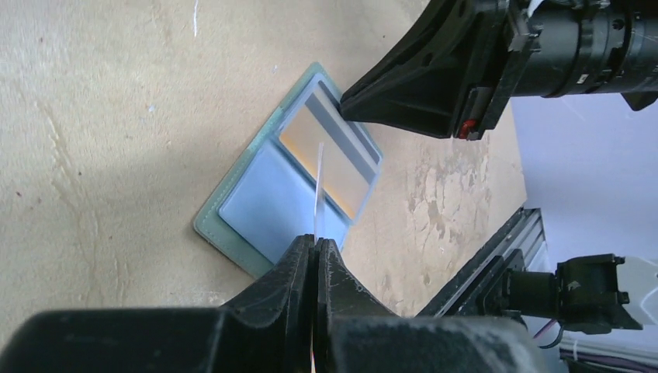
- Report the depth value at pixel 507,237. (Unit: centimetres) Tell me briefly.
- 55.9 cm.
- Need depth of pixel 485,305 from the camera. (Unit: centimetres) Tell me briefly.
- Maybe 43.4 cm.
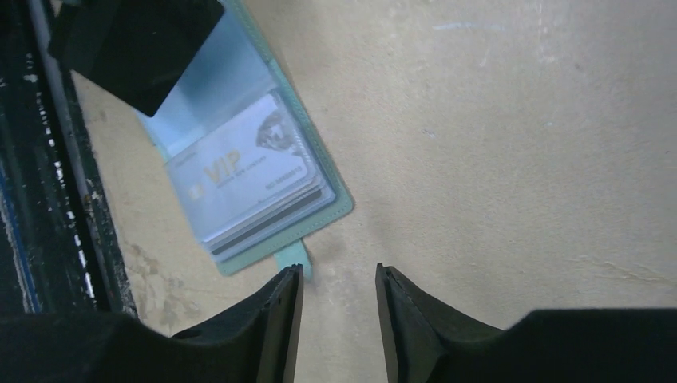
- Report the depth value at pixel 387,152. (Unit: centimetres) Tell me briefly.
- 19.7 cm.
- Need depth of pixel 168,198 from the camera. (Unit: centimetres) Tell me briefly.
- Maybe 24.2 cm.
